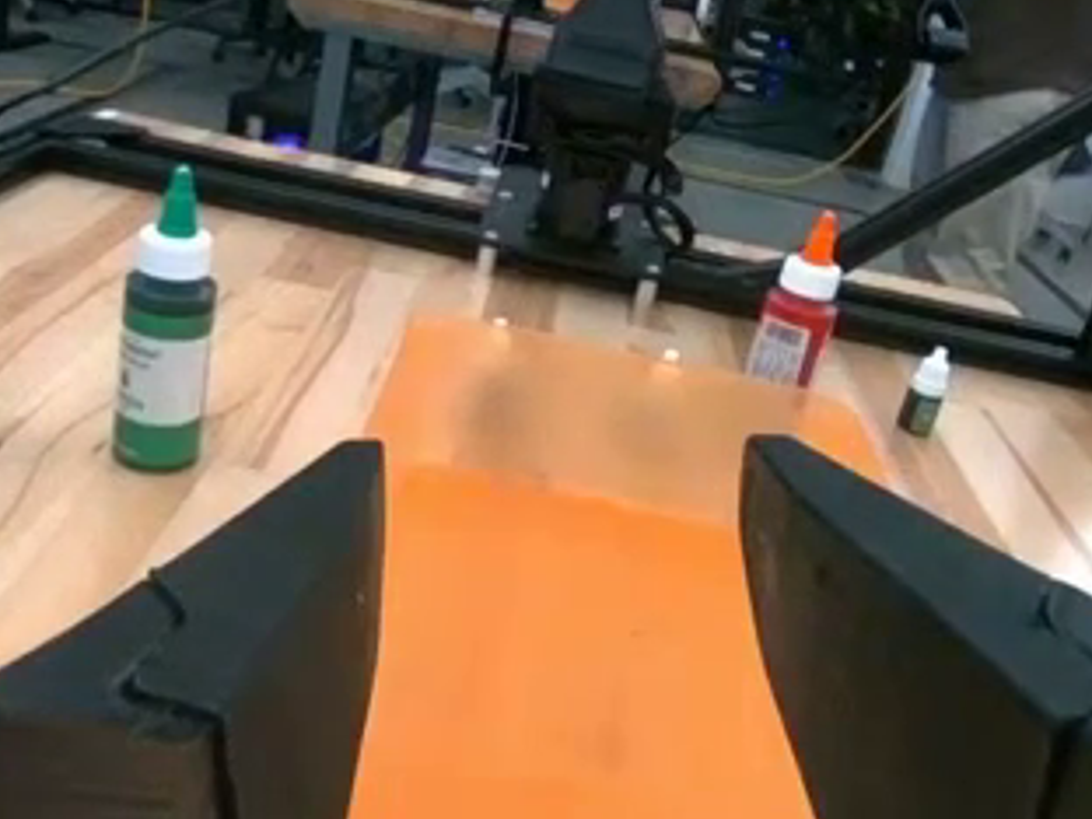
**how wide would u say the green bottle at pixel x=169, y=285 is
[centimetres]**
3.3 cm.

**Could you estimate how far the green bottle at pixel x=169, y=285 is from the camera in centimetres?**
42.5 cm.

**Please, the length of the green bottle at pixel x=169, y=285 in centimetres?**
12.0 cm.

